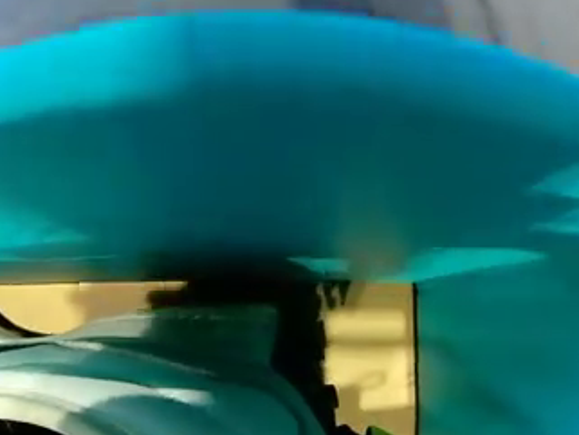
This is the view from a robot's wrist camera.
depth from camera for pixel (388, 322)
15.5 cm from the camera.
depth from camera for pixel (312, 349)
15.2 cm from the camera.
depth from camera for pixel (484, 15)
20.9 cm from the camera.
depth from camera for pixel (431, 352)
14.0 cm from the camera.
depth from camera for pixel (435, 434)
12.8 cm from the camera.
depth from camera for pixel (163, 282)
15.3 cm from the camera.
